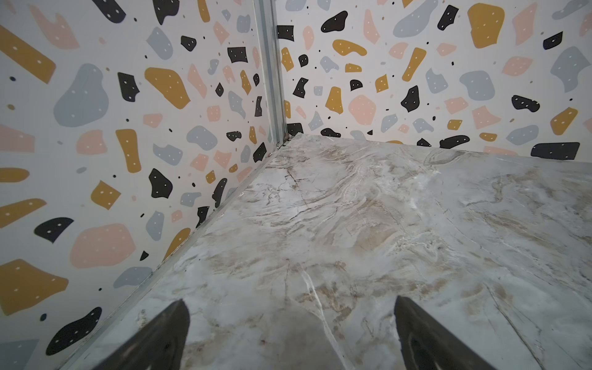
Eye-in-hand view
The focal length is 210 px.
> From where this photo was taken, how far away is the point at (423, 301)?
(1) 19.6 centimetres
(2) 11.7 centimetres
1
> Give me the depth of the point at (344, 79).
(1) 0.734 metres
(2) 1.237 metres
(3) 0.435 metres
3
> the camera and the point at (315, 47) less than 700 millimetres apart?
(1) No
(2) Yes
2
